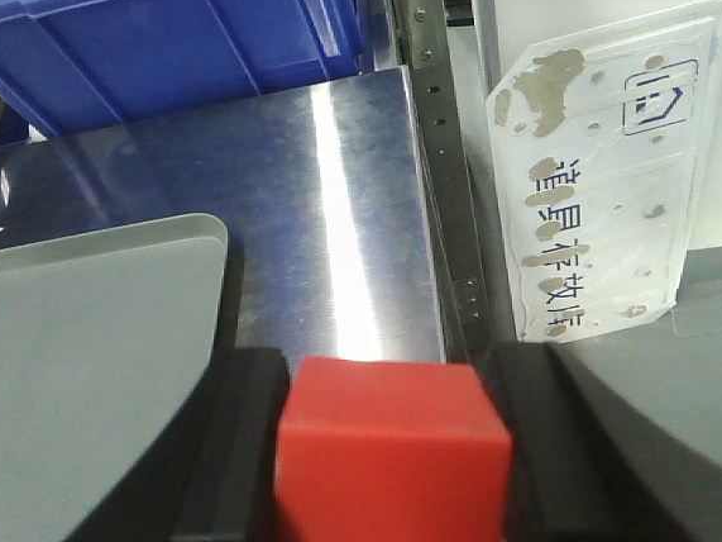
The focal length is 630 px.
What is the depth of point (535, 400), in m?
0.10
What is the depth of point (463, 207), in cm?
88.3
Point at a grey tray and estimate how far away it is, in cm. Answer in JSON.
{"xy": [100, 319], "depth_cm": 42.2}
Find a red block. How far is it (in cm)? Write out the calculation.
Location: (395, 453)
Edge pixels: (278, 449), (510, 449)
Apparent span = 510 − 278 = 232 px
Physical span ≈ 3.2 cm
Distance = focal length × physical span ÷ apparent span = 630 × 3.2 ÷ 232 = 8.7 cm
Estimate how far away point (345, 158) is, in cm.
48.6
